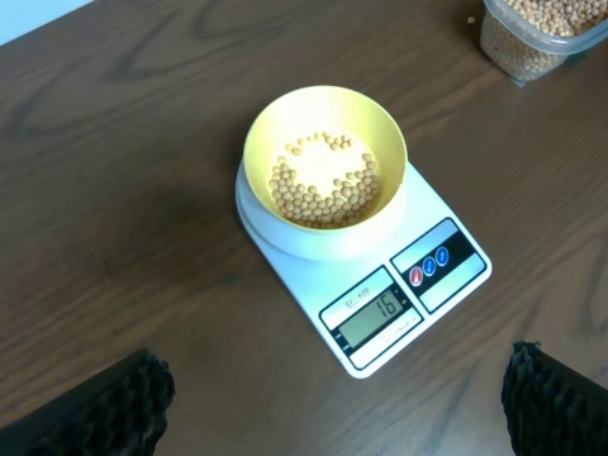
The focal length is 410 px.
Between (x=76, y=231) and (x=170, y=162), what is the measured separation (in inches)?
3.90

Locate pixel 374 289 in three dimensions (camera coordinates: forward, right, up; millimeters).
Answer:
(329, 57, -50)

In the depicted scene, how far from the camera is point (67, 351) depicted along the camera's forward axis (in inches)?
13.31

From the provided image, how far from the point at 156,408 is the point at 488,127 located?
15.81 inches

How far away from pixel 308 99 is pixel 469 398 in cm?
26.9

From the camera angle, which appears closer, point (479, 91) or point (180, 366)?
point (180, 366)

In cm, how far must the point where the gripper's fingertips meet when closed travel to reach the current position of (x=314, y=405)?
24.6

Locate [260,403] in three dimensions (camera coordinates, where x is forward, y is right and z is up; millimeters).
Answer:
(320, -33, -136)

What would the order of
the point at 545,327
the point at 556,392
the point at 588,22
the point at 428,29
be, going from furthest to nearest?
the point at 428,29
the point at 588,22
the point at 545,327
the point at 556,392

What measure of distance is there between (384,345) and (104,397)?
27.0 centimetres

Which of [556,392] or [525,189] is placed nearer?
[556,392]

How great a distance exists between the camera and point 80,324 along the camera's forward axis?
0.345 m

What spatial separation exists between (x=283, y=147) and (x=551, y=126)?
0.278 m

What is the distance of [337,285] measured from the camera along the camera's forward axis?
0.329 metres

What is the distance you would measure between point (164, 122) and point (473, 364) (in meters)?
0.357

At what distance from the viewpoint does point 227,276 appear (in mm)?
356

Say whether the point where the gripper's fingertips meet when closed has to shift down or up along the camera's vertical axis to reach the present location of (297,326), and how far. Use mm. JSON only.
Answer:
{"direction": "down", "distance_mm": 47}

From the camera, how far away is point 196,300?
349 mm

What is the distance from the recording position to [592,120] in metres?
0.400

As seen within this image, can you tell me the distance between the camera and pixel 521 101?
410mm

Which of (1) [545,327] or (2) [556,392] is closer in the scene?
(2) [556,392]

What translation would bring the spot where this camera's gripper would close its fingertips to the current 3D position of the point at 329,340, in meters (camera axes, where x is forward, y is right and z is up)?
(0.223, 0.013, -0.053)

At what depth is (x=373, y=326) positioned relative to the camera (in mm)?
322

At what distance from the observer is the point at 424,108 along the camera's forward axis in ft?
1.346

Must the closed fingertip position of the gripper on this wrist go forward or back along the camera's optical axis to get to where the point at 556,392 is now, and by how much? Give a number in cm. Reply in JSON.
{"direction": "back", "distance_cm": 1.9}

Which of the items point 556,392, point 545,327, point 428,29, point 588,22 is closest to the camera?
point 556,392

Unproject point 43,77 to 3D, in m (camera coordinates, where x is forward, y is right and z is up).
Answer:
(0.432, -0.259, 0.150)
